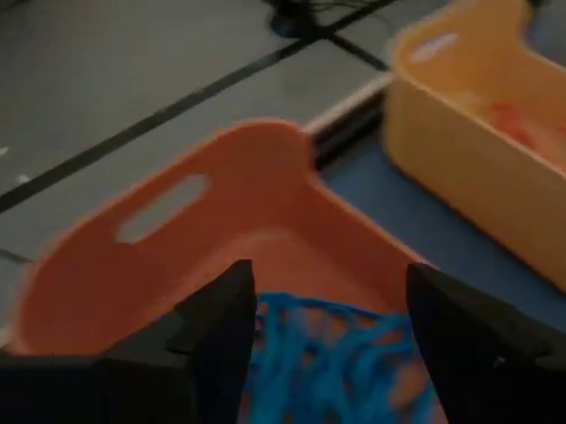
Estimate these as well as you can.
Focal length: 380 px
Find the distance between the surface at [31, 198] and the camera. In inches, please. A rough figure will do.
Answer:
52
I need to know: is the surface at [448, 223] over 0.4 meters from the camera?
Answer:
no
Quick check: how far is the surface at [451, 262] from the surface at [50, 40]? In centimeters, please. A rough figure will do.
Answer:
217
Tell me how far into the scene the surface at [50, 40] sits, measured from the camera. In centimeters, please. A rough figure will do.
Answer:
184
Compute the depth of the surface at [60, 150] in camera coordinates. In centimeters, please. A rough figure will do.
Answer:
145
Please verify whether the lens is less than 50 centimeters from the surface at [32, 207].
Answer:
no
